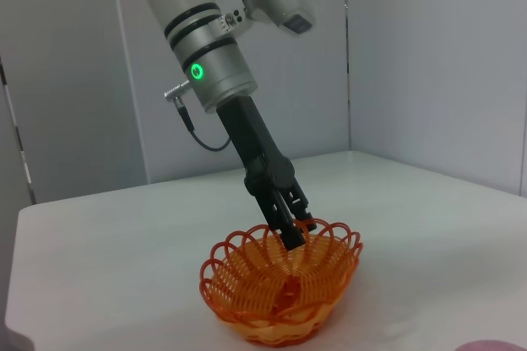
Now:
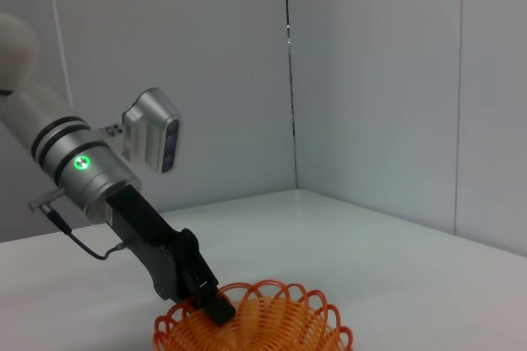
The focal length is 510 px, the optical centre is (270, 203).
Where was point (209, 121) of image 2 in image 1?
[261, 80]
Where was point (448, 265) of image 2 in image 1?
[512, 224]
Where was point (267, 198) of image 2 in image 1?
[318, 159]
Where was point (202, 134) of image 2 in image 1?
[254, 93]
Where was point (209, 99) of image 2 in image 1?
[261, 58]
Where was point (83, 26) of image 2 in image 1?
out of view
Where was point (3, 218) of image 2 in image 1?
[64, 178]
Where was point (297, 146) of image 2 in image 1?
[350, 105]
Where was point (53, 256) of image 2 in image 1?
[114, 211]
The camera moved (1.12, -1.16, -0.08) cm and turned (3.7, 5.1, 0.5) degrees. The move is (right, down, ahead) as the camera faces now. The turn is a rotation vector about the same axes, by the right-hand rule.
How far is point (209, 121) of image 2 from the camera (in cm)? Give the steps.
Same point in image 1: (261, 80)
Lens distortion: small
Without the rotation = (261, 80) rotated by (-3.7, -5.1, -0.5) degrees = (215, 114)
Parallax in y = 114 - 121 = -7 px, too small to triangulate
Depth by eye ~ 92.1 cm
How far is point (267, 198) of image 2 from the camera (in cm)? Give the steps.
Same point in image 1: (318, 159)
Lens distortion: small
Without the rotation = (318, 159) rotated by (-3.7, -5.1, -0.5) degrees = (272, 192)
Parallax in y = 192 - 198 = -6 px, too small to triangulate
Depth by eye ~ 96.0 cm
